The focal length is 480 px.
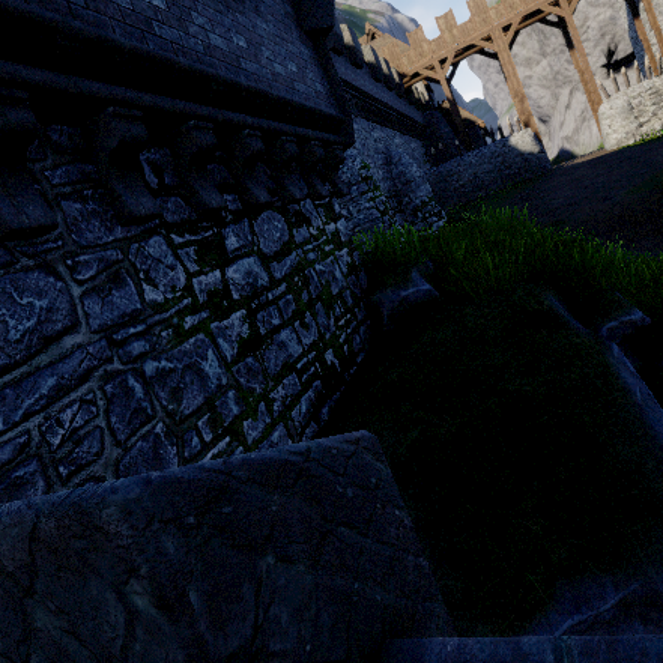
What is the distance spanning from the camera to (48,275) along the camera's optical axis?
3.08 meters

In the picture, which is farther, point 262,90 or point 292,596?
point 262,90

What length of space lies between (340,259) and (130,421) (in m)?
4.83

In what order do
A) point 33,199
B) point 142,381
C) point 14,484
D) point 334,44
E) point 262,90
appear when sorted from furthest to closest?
1. point 334,44
2. point 262,90
3. point 142,381
4. point 33,199
5. point 14,484

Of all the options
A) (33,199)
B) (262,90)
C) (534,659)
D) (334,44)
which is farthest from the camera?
(334,44)

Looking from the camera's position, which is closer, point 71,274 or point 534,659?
point 534,659

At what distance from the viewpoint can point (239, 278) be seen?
4.98 metres

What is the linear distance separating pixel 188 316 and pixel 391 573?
2856 millimetres

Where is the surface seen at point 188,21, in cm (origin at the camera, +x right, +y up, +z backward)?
(-144, 312, -447)

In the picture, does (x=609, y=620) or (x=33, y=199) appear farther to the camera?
(x=609, y=620)

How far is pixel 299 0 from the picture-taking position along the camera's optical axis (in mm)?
7581

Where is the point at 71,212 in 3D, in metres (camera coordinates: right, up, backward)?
(-1.86, 0.86, -3.33)

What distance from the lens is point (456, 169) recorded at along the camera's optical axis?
3144 centimetres

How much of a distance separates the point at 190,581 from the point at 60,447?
2.23 m

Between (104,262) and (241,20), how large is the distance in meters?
4.01

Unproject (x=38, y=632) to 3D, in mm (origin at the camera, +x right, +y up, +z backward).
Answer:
(-715, -719, -1258)

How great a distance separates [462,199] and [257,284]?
29335mm

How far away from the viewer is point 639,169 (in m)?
18.7

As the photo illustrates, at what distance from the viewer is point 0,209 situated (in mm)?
2727

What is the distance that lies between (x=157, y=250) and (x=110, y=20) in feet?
5.99

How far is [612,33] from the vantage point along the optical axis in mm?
47918

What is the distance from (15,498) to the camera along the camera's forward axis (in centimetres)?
264

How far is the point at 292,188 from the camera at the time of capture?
635 centimetres
